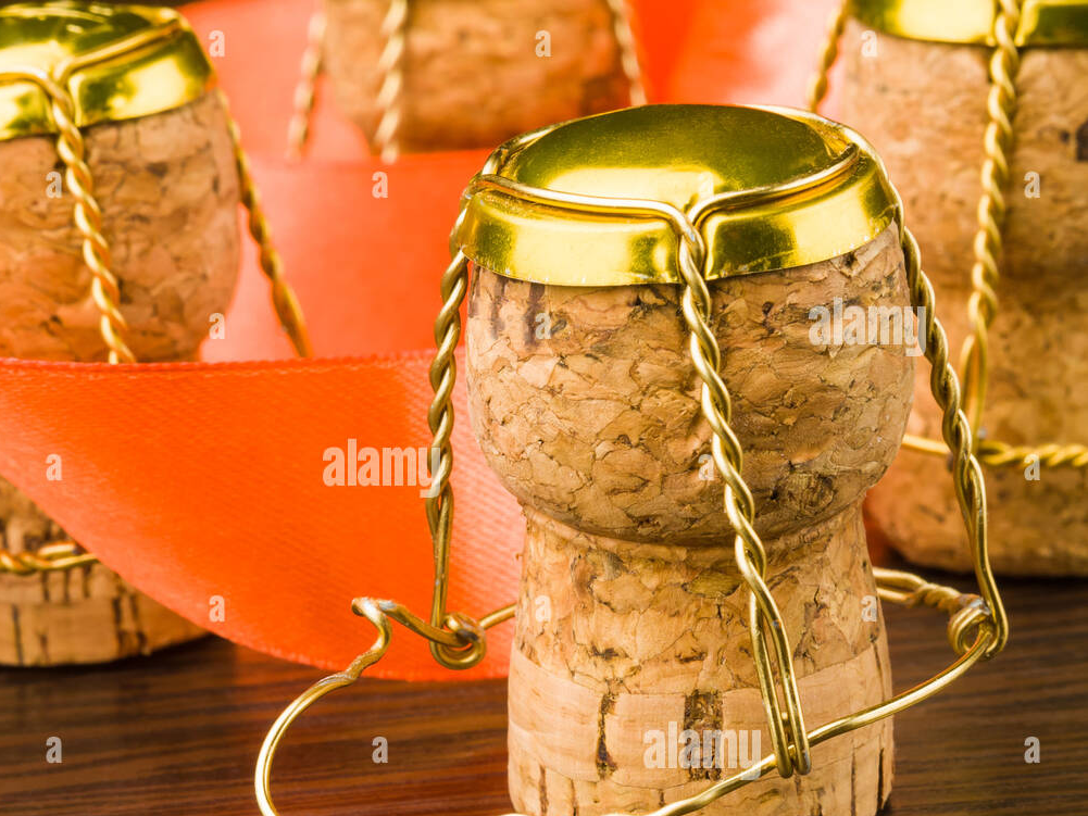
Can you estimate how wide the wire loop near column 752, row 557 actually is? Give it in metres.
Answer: 0.047 m, roughly.
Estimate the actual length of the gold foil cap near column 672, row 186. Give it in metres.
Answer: Maybe 0.027 m.
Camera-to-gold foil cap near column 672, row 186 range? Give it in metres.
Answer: The gold foil cap near column 672, row 186 sits about 0.184 m away.
